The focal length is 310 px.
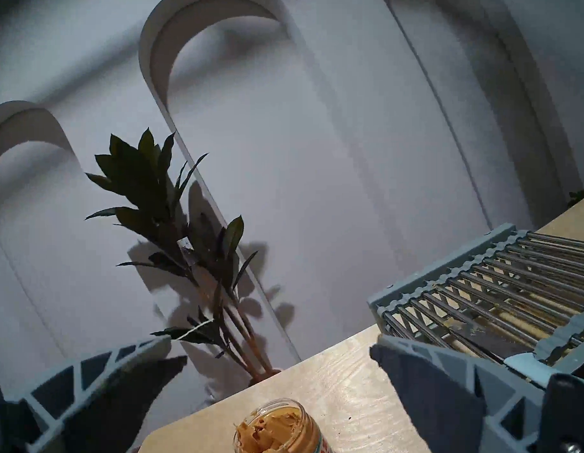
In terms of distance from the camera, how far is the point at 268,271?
177.9 cm

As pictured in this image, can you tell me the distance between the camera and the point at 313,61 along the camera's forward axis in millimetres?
1593

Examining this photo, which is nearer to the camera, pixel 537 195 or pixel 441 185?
pixel 441 185

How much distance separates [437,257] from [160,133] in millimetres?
1589

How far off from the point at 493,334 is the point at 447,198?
5.305ft

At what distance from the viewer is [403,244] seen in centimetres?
166.9

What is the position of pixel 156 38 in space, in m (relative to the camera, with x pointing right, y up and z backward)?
(-0.746, 1.061, -1.648)

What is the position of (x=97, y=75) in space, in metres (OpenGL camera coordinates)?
(-0.969, 0.773, -1.444)

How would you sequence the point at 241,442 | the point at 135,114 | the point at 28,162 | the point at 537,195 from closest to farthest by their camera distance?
the point at 241,442, the point at 135,114, the point at 28,162, the point at 537,195

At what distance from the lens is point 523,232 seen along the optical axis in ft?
1.171

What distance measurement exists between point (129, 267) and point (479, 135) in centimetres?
221.2

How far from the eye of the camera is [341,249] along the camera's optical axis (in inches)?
71.11

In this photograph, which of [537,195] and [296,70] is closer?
[296,70]

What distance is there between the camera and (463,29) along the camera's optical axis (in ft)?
5.963

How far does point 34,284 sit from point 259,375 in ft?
4.762

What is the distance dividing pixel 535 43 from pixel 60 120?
273.4 centimetres

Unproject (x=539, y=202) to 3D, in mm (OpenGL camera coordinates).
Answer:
(1636, 175, -1915)

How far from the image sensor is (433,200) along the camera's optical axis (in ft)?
5.453

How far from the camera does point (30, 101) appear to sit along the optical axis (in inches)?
55.52

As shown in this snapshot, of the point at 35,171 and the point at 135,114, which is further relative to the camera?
the point at 35,171

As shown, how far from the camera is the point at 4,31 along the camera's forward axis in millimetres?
1368

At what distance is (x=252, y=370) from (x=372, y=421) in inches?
52.23

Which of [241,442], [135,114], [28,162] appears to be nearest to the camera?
[241,442]
